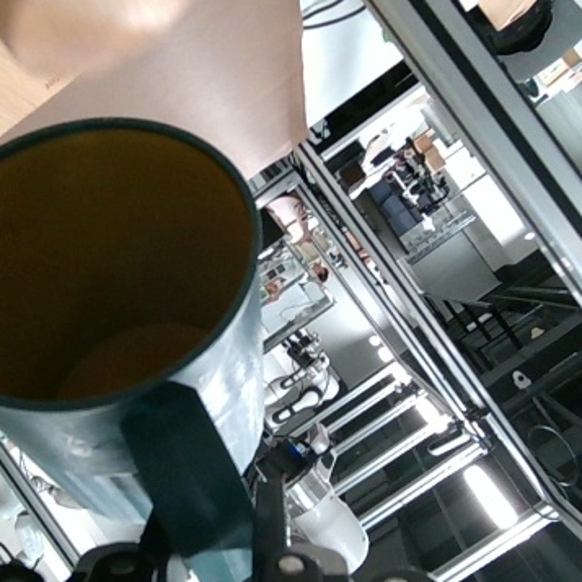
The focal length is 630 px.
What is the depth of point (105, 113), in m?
0.80
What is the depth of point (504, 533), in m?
1.62
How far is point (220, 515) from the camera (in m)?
0.12
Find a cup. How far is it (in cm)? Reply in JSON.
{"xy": [110, 297], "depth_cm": 20.1}
